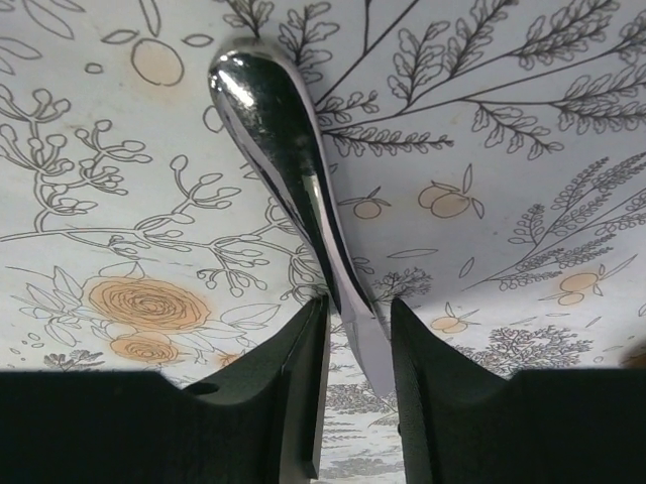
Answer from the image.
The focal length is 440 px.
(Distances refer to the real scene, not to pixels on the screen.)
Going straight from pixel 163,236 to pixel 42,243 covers 3 cm.
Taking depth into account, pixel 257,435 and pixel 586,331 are 15 cm apart.
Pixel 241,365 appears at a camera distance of 9 cm.
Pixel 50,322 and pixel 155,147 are 11 cm apart.
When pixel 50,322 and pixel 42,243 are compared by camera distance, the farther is pixel 50,322.
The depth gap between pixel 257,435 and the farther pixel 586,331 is 10 cm.
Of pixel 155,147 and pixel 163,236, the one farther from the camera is pixel 163,236.
